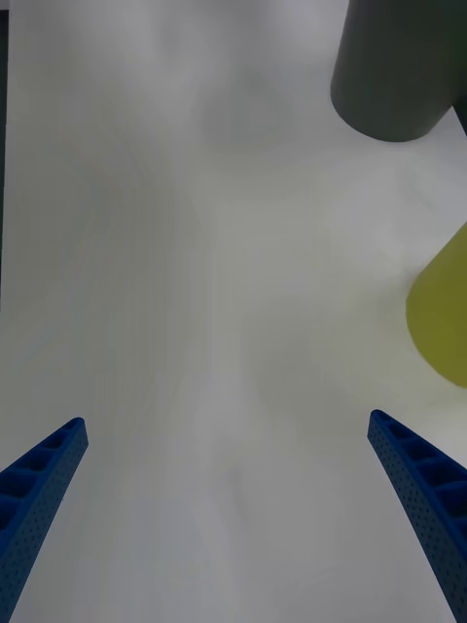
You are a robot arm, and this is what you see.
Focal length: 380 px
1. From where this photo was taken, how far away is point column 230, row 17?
58.2 cm.
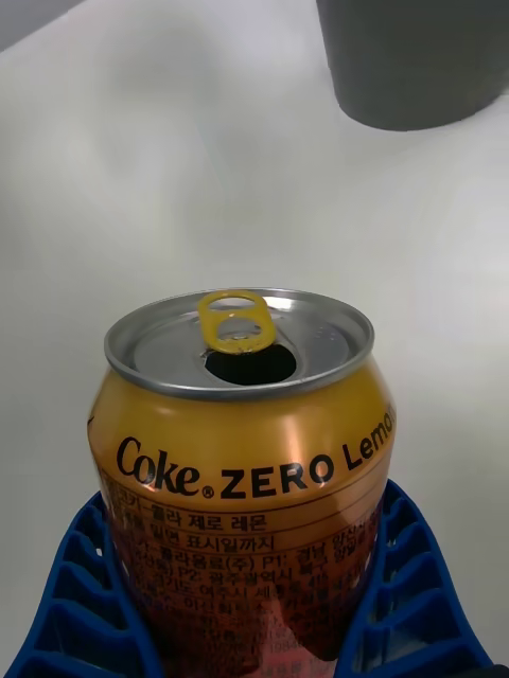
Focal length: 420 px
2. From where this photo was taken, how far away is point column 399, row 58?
30.5 cm.
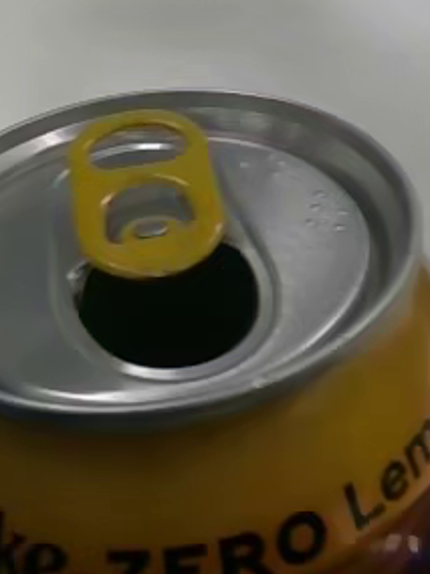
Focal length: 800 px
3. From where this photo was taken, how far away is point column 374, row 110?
35.9 cm.
